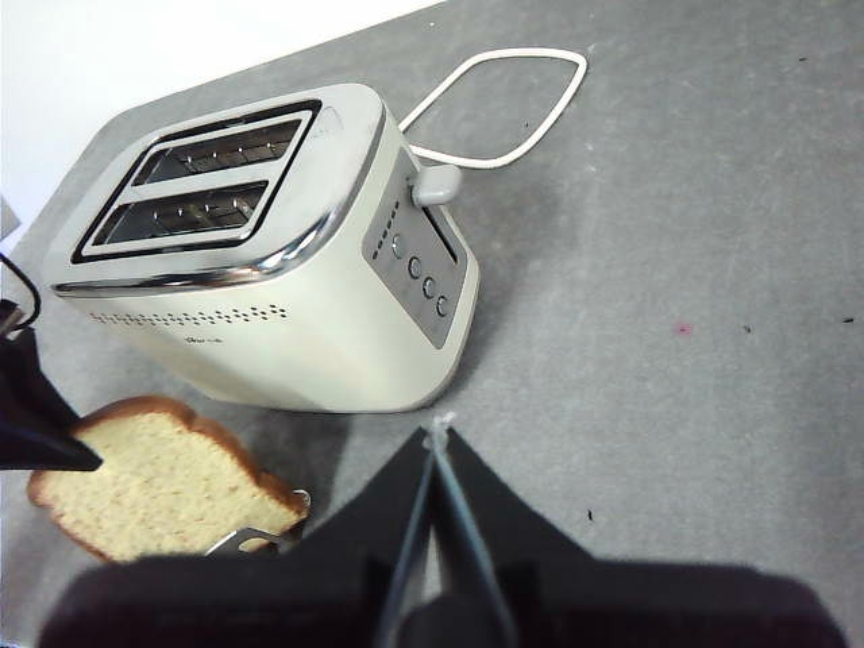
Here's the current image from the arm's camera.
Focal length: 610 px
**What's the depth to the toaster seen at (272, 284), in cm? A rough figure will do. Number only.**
31

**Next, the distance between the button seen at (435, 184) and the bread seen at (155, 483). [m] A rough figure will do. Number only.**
0.23

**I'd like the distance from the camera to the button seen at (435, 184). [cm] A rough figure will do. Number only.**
36

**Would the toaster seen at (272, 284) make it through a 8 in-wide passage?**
no

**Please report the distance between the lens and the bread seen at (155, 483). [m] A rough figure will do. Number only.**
0.34

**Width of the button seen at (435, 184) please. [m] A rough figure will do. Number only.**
0.03

